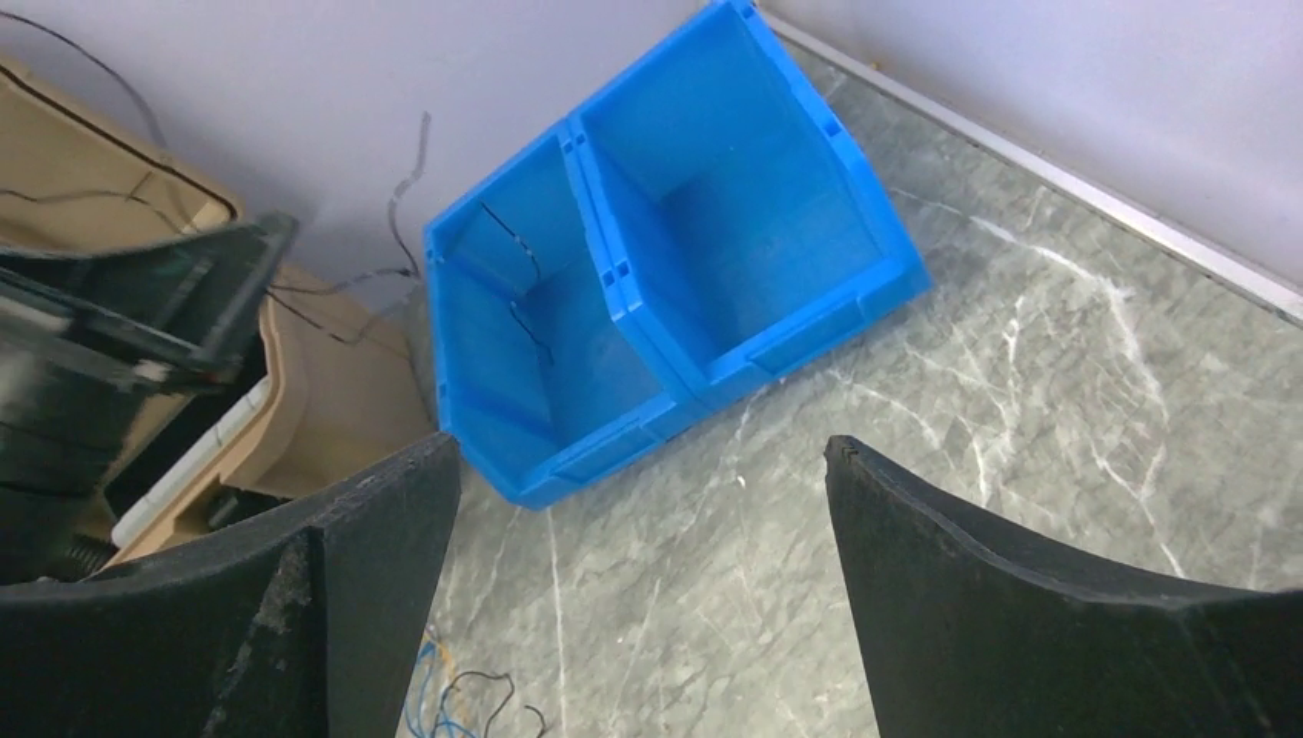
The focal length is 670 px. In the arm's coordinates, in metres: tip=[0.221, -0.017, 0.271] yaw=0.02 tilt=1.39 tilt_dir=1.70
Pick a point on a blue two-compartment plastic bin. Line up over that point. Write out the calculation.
Blue two-compartment plastic bin: at (801, 331)
Where the gripper would land: (918, 603)
Error right in the picture ≈ -0.030 m
Error up in the picture ≈ 0.149 m
Picture right, in the arm's axes = (cos(yaw), sin(yaw)) = (cos(0.02), sin(0.02)) = (1.000, 0.020)
Picture up, in the arm's axes = (-sin(yaw), cos(yaw)) = (-0.020, 1.000)
Move = error right * picture right + error up * picture up = -0.030 * (1.000, 0.020) + 0.149 * (-0.020, 1.000) = (-0.033, 0.148) m
New position = tip + move = (0.221, -0.017) + (-0.033, 0.148) = (0.188, 0.131) m
Length of the move = sqrt((-0.033)^2 + 0.148^2) = 0.152 m
Already lined up (within 0.02 m)? 0.152 >= 0.02, so no
